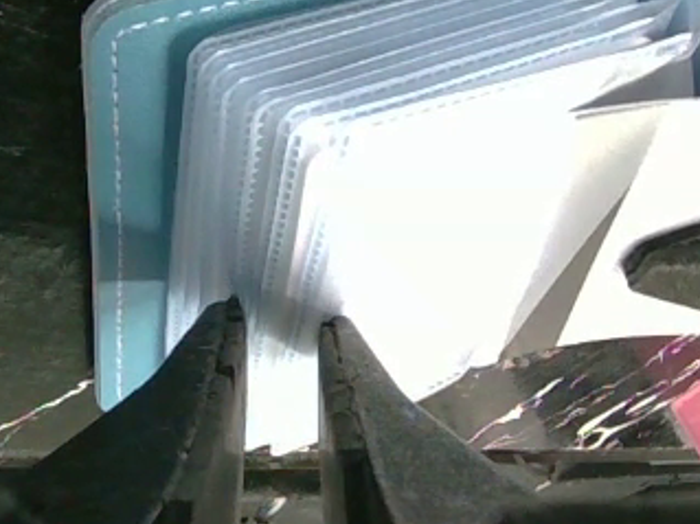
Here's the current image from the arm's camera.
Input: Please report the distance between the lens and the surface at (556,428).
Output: Somewhere near 34.9 centimetres.
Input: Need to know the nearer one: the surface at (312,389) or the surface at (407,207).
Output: The surface at (407,207) is nearer the lens.
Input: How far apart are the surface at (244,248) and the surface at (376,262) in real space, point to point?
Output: About 1.9 centimetres, straight-line.
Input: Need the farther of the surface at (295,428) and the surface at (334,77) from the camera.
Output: My answer is the surface at (295,428).
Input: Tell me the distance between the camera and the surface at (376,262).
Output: Around 13.4 centimetres.
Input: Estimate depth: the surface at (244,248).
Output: Roughly 12.7 centimetres.
